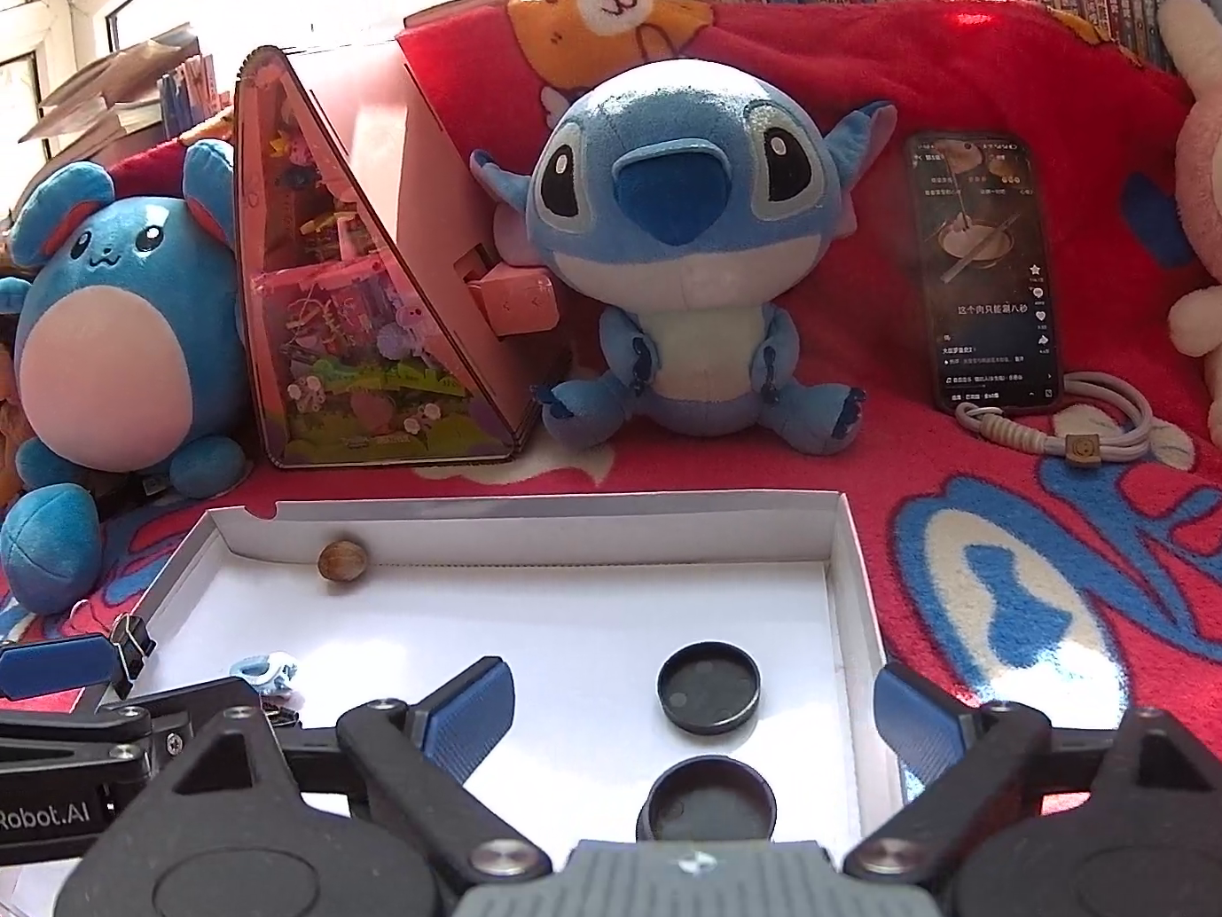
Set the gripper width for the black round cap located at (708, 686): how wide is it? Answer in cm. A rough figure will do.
~3 centimetres
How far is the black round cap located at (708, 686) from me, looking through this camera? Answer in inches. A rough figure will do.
~8 inches
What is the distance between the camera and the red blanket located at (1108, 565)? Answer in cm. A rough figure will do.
~24 centimetres
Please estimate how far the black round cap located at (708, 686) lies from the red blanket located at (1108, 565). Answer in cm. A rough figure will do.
~17 centimetres
